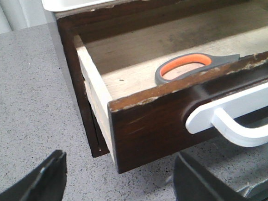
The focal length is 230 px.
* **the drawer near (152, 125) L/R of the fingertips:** Right.
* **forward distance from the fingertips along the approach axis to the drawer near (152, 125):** 4.2 cm.
